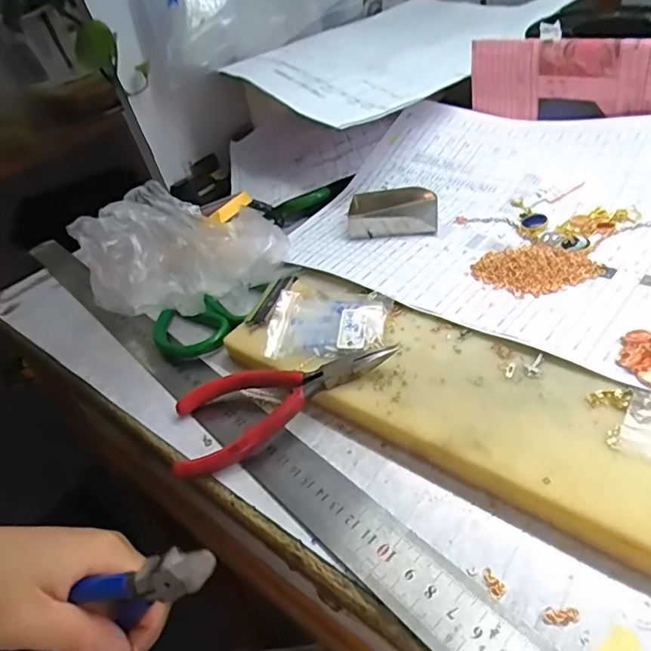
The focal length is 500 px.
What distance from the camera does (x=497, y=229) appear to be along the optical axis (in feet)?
1.09

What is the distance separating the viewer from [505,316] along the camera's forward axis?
0.27 meters

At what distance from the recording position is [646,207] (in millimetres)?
310

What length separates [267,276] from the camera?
35.6 centimetres

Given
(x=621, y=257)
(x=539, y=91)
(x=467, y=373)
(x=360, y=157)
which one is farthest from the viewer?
(x=360, y=157)

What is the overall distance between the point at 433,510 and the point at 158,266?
0.649 ft

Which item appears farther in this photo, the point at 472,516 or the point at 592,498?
the point at 472,516

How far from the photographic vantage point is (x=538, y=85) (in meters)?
0.38

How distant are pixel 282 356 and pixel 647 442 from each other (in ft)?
0.57

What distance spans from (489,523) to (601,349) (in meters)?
0.10

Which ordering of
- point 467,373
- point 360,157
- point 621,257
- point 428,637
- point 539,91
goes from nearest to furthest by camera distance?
point 428,637 < point 467,373 < point 621,257 < point 539,91 < point 360,157

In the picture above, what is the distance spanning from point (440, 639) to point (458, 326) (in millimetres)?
150

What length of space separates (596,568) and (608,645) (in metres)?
0.03

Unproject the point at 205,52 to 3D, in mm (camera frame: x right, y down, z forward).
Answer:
(-119, -271, 499)

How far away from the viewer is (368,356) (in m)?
0.26

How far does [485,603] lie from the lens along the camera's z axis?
0.591 ft

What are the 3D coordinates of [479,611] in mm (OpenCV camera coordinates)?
(55, 101, 179)

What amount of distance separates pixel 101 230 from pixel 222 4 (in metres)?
0.29

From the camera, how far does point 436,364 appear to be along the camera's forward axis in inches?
10.10

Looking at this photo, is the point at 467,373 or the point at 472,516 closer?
the point at 472,516

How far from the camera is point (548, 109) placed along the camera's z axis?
385mm

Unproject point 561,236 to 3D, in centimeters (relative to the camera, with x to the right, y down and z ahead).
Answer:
(14.4, -5.5, 30.8)

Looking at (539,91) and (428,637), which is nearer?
(428,637)
